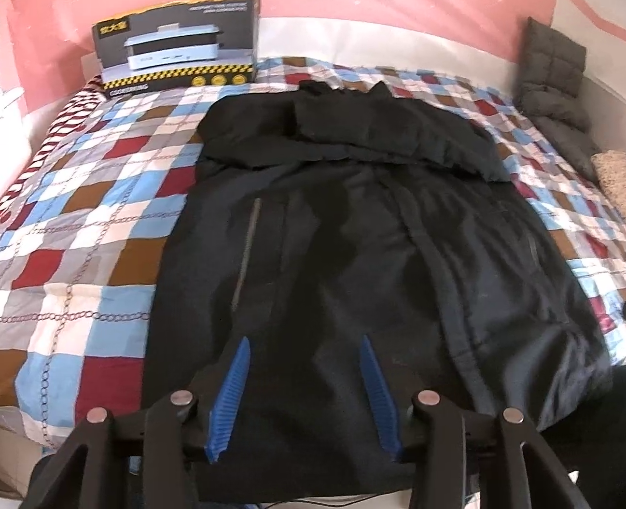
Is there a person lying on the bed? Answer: No, nobody is lying on the bed.
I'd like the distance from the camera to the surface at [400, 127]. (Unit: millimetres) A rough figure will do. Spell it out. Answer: Three hundred eighty-four millimetres.
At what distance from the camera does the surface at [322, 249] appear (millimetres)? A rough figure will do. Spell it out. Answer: Two hundred seventy millimetres.
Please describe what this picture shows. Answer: A black garment is spread out on a bed with a multicoloured patchwork-patterned cover, with a printed box and a dark quilted object behind it and two blue-padded gripper fingers in the foreground.
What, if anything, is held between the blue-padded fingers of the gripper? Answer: The gripper does not appear to be holding anything between its open fingers.
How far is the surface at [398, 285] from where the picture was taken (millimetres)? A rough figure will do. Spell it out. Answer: Two hundred forty-four millimetres.
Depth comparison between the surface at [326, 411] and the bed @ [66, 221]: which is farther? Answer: The bed @ [66, 221].
